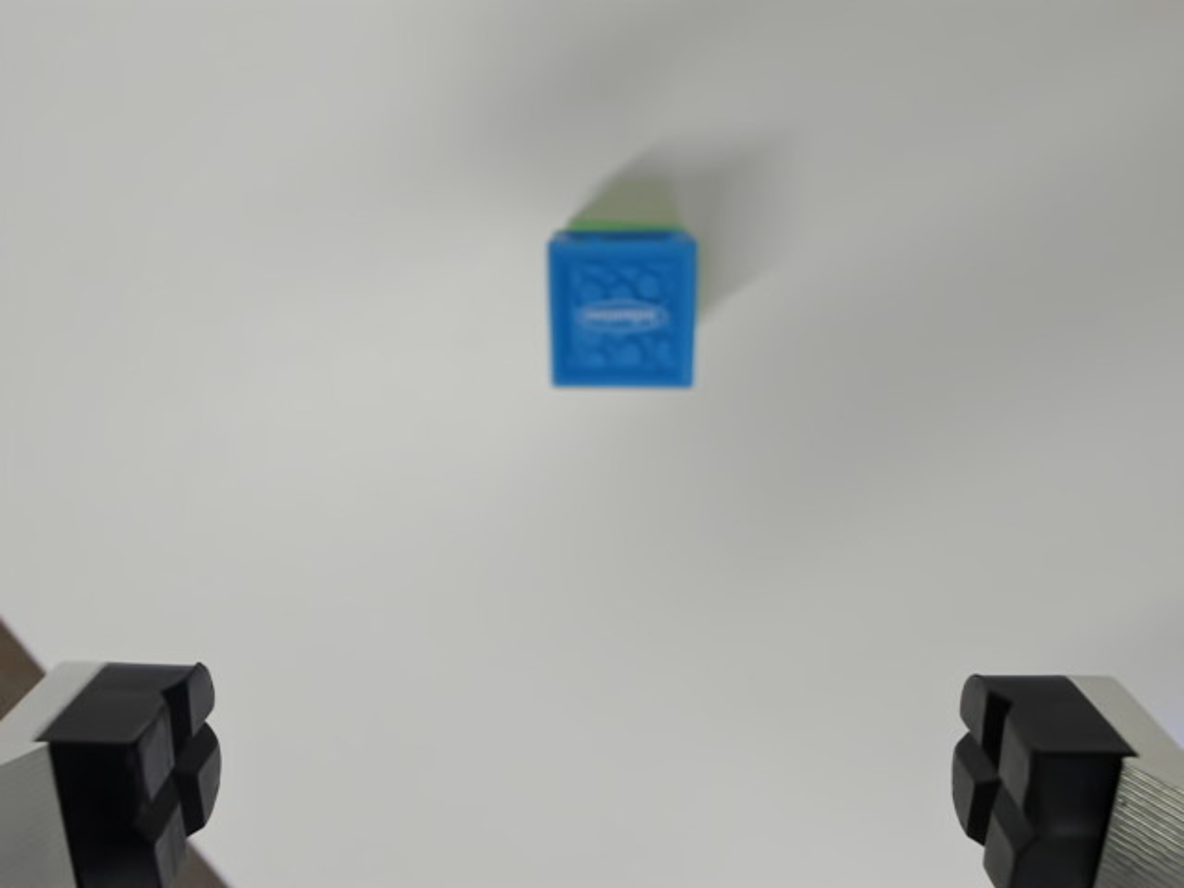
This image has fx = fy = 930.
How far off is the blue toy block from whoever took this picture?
34 cm.
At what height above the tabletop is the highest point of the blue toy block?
10 cm.
